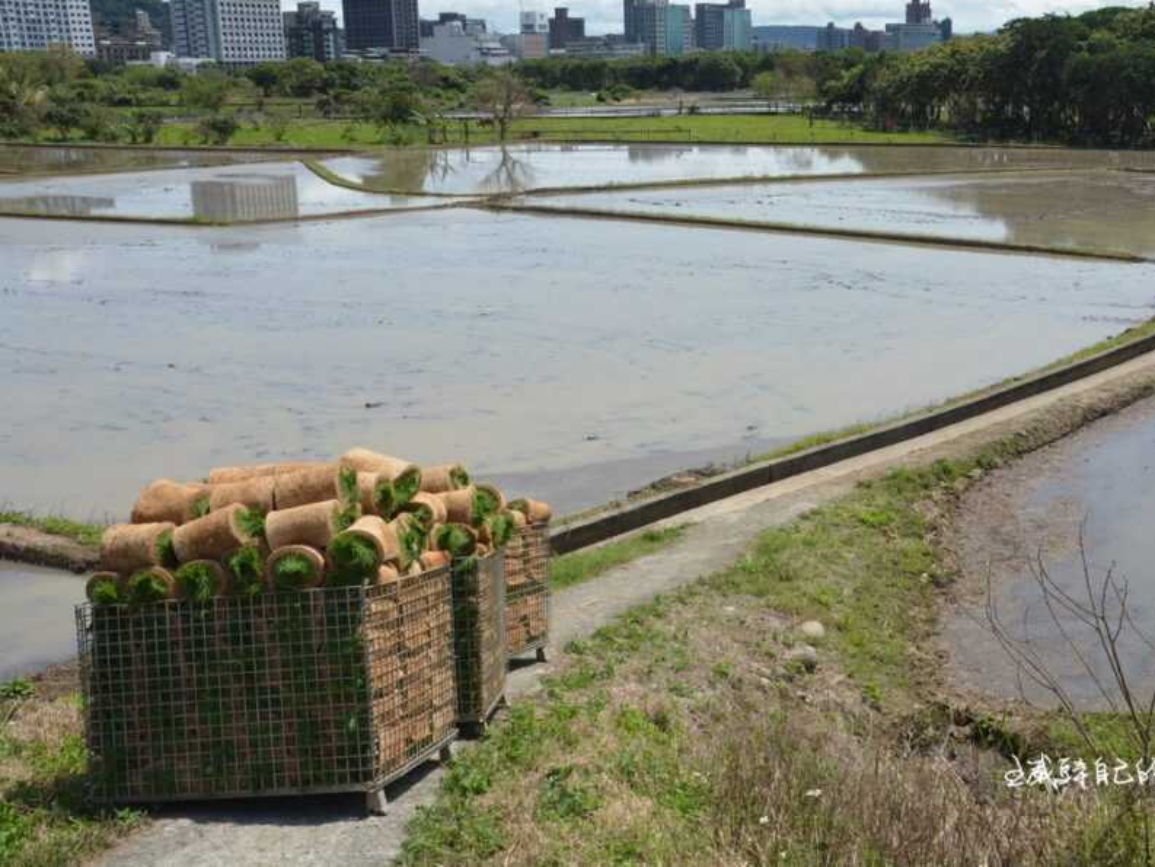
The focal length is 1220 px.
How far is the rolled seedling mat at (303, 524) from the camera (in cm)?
552.0
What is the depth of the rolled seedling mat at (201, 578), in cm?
542.6
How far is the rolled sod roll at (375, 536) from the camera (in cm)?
557.4
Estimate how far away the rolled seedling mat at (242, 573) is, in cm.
543.4
